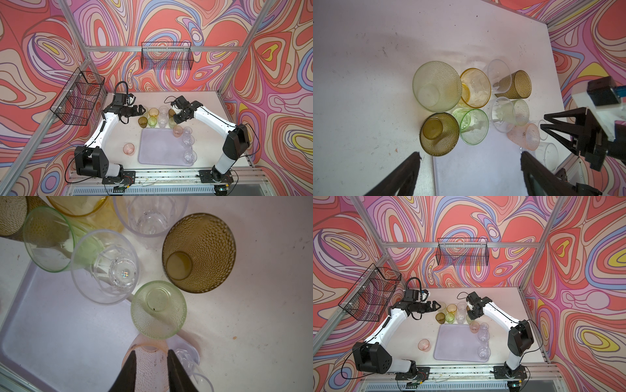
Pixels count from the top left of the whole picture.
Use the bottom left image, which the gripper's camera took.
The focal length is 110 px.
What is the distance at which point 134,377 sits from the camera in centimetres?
8.2

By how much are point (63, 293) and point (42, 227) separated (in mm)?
120

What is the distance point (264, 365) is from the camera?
0.751 ft

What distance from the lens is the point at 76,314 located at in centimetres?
23.7

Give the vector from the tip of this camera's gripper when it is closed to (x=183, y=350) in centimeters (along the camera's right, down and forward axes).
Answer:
(6.6, 5.9, 13.4)

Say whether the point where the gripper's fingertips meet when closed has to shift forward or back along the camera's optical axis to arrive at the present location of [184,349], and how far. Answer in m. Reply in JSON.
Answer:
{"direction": "forward", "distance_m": 0.134}

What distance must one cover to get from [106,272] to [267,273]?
12.32 inches

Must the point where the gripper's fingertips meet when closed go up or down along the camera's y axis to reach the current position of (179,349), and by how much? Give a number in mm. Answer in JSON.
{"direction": "down", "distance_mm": 58}

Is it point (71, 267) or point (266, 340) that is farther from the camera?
point (266, 340)

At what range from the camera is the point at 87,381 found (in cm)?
24.9

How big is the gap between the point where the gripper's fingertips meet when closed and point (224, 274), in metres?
0.109

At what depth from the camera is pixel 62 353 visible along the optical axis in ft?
0.801

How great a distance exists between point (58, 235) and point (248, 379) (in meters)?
0.447

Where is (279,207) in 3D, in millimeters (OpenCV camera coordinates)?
(233, -146, 199)

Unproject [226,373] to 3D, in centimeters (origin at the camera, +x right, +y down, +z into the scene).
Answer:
(16.1, 15.9, 23.4)

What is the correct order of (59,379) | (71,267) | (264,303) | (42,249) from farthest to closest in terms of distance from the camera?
(59,379)
(264,303)
(42,249)
(71,267)

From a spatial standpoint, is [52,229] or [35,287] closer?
[52,229]

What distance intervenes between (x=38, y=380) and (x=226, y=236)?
0.438 metres

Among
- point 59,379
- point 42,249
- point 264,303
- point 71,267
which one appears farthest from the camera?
point 59,379

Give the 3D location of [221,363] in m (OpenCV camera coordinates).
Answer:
(0.149, 0.138, 0.232)

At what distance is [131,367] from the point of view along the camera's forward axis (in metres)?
0.073

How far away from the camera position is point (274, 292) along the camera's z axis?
0.213 m

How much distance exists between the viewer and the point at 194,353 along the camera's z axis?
0.733ft

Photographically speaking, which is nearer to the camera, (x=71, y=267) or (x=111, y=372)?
(x=71, y=267)

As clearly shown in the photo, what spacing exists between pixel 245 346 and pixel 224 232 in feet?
0.746

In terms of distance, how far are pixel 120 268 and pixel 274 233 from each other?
29.9cm

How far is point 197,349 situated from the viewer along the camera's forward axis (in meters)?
0.231
